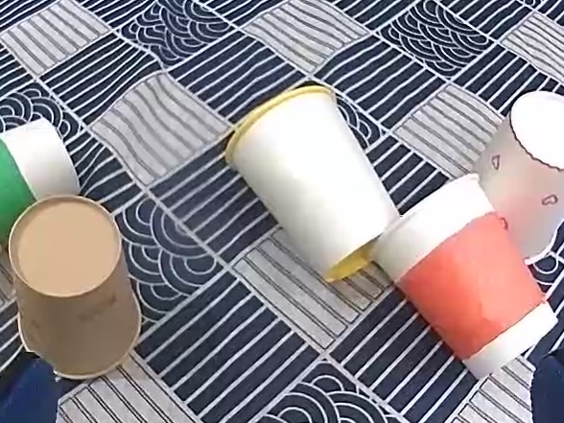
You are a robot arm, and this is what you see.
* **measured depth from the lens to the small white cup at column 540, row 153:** 27.8 cm
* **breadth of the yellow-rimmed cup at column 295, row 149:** 5.9 cm
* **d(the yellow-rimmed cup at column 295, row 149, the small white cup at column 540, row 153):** 12.7 cm
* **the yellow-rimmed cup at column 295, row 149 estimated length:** 9.5 cm
